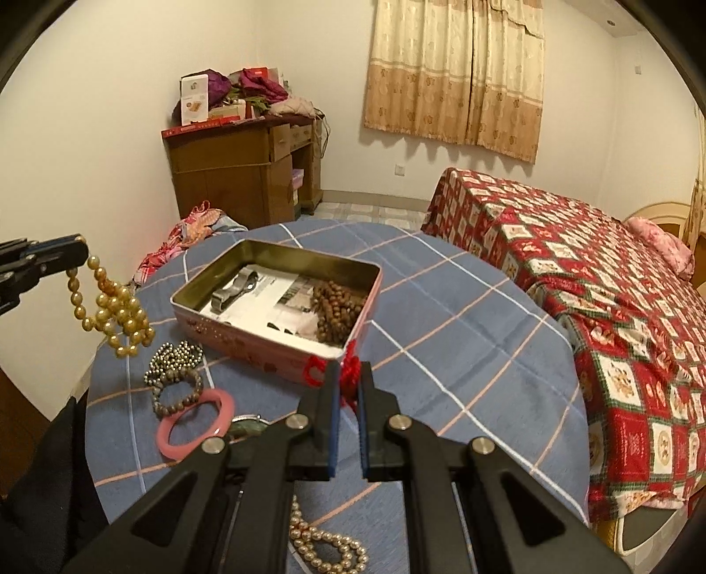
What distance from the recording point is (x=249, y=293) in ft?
1.102

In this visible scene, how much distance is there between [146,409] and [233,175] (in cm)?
121.1

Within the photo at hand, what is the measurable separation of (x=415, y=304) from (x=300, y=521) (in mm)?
270

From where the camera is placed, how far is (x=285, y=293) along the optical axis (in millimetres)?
337

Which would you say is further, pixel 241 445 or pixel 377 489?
pixel 377 489

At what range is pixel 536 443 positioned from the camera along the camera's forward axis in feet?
0.570

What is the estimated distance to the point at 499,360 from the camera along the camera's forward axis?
0.843 ft

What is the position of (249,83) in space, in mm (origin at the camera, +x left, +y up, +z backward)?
(544, 1235, -1093)

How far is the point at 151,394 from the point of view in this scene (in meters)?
0.204

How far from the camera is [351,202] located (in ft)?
7.629

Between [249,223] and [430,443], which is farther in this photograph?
[249,223]

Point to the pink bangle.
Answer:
(196, 421)

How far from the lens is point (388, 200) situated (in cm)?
226.6

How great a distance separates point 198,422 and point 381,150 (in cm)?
231.0

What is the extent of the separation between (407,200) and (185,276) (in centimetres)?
222.5

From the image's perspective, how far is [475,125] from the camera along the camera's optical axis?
164.4 centimetres

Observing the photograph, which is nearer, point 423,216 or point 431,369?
point 431,369

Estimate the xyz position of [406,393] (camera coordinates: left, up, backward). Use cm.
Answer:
(-5.6, -8.4, -23.3)

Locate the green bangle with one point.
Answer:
[247,427]
